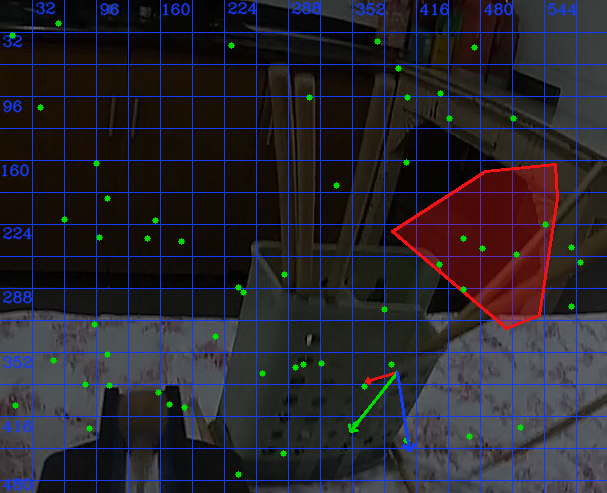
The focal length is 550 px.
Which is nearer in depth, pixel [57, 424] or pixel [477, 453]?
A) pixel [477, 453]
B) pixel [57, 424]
B)
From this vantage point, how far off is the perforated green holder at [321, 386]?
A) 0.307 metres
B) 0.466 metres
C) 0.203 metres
A)
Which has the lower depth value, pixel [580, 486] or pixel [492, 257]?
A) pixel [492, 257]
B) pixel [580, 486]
B)
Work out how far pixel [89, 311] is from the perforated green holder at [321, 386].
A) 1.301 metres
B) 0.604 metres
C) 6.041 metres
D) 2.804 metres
A)
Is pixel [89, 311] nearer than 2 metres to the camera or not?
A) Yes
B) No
A)
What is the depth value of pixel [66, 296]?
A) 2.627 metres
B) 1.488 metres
B)
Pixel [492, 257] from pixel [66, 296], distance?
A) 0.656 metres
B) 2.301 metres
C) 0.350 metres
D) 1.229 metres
D)
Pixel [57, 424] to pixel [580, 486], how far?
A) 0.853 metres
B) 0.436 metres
B)
